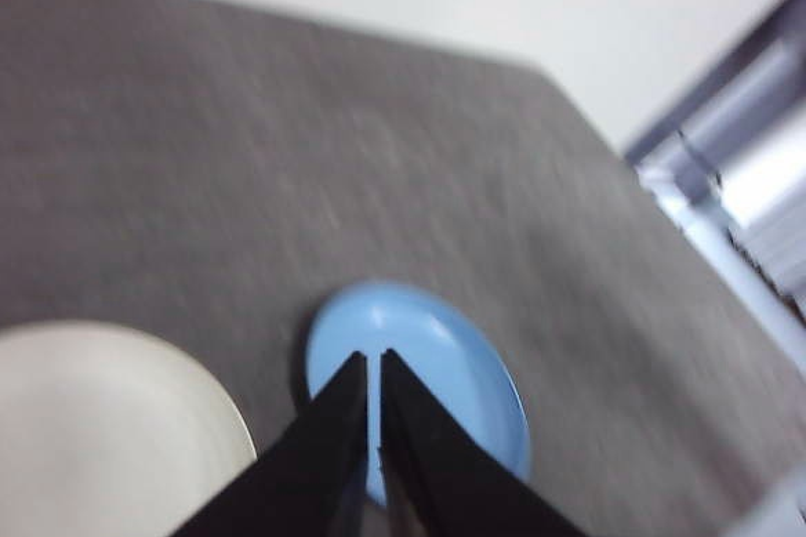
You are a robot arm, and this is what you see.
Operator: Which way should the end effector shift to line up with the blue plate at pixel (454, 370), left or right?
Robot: right
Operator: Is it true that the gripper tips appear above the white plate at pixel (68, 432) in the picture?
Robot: yes
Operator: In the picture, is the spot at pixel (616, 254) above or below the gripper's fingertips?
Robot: above
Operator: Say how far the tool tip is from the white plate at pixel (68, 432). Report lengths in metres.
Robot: about 0.317 metres
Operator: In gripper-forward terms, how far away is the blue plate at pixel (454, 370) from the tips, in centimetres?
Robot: about 36.3 centimetres
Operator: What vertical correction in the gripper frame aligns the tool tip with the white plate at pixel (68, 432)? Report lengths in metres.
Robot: 0.174 metres down
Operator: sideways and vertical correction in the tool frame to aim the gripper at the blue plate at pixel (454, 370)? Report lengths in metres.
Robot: 0.069 metres right and 0.246 metres down
